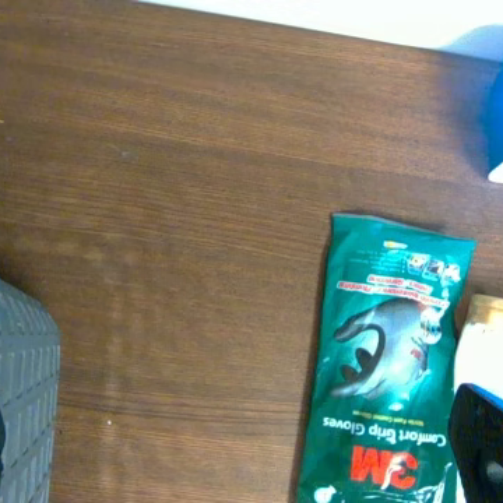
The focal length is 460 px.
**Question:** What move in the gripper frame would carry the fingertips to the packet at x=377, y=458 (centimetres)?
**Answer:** right 13.3, down 27.1, forward 21.1

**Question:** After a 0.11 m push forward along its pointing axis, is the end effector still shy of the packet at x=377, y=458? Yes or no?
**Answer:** yes

